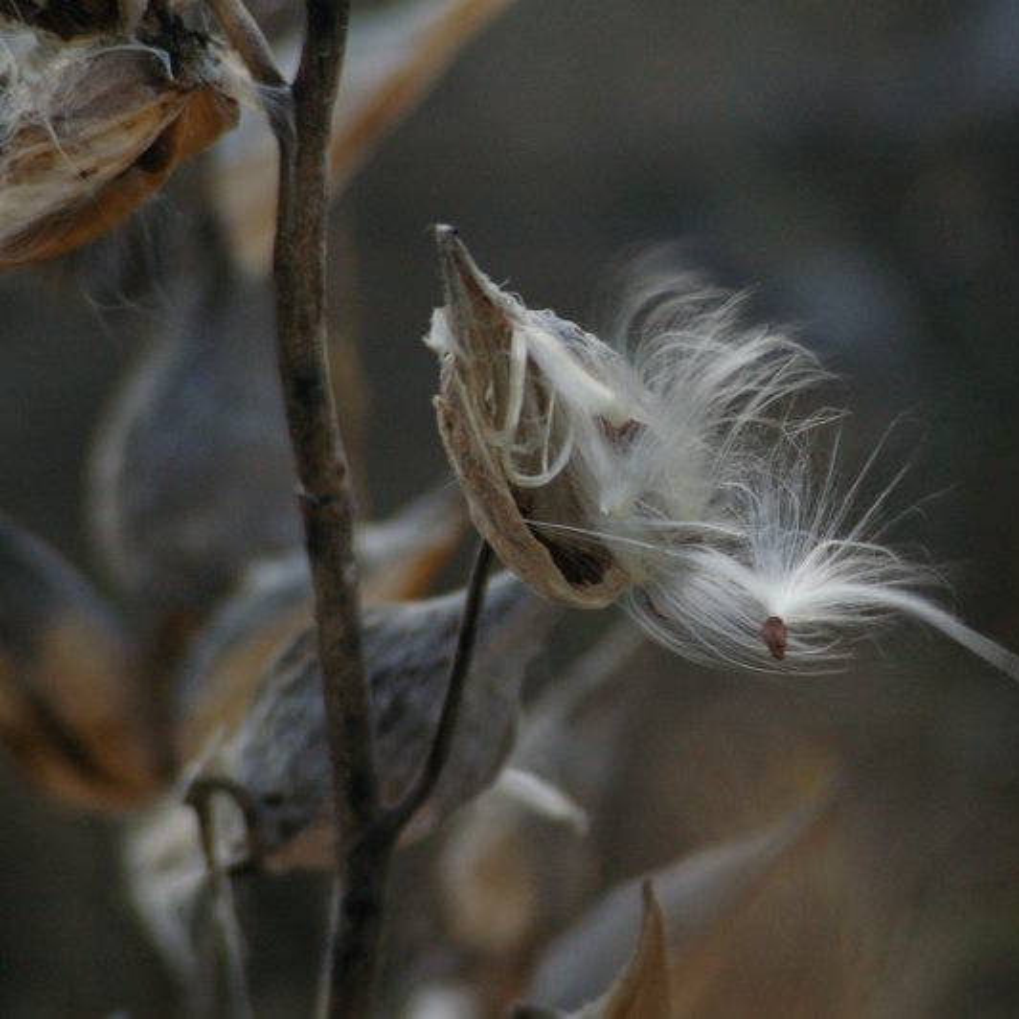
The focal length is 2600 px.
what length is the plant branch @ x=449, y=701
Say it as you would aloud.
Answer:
Six centimetres
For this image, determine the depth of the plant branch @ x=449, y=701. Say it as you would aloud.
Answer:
Forty-seven centimetres
